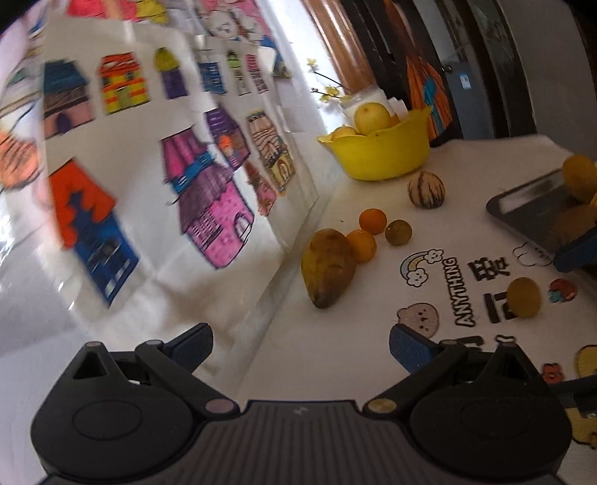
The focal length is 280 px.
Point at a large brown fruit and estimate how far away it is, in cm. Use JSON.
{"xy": [328, 265], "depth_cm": 23.3}
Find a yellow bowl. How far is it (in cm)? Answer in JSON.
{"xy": [392, 152], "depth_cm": 38.9}
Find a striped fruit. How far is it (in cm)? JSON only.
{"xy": [425, 187], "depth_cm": 30.4}
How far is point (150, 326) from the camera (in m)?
0.14
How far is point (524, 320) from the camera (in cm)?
14.1
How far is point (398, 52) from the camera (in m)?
0.70
